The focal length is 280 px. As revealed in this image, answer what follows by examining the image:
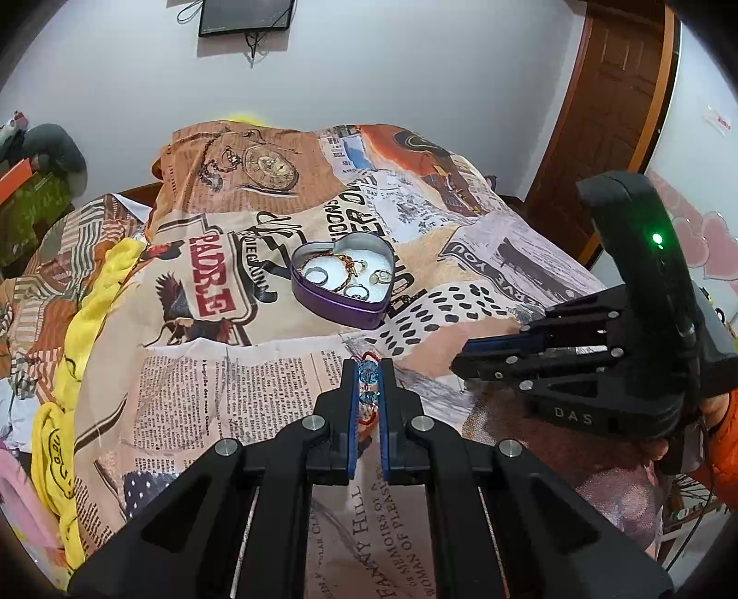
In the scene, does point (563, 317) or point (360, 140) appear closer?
point (563, 317)

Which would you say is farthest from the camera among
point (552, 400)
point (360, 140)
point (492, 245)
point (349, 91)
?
point (349, 91)

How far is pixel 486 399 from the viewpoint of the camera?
16.5 cm

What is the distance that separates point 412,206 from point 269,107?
1.133 meters

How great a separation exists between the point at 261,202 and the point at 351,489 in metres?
0.460

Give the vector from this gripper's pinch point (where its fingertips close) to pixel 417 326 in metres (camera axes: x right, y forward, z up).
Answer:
(0.038, 0.089, 0.011)

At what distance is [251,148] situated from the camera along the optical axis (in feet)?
1.611

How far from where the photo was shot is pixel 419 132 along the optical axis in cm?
140.6

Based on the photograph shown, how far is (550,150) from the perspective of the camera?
158.4cm

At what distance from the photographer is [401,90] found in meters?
1.179

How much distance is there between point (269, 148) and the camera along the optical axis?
53.9 cm

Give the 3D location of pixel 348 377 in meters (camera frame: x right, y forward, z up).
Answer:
(-0.008, 0.105, -0.031)

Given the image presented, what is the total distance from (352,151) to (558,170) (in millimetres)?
1742

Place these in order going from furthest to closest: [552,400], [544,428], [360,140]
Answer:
[360,140], [544,428], [552,400]

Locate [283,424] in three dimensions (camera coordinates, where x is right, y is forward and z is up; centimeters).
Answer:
(-5.8, 17.0, -8.5)

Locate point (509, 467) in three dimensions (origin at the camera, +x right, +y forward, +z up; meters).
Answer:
(0.037, 0.058, -0.045)

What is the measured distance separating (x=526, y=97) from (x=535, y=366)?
210.0 centimetres

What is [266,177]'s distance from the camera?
19.30 inches

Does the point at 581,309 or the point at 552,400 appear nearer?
the point at 552,400

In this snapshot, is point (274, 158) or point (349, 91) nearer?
point (274, 158)

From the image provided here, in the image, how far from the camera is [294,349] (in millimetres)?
222

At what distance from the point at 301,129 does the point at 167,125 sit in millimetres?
680

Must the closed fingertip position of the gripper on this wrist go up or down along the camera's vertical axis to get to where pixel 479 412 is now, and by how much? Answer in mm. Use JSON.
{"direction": "down", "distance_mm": 38}

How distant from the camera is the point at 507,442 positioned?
2.64 inches

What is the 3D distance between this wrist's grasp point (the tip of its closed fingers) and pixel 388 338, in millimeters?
104

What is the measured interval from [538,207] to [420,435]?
2.294 m

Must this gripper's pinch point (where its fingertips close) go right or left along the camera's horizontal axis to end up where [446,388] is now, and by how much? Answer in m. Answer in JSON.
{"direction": "right", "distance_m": 0.050}
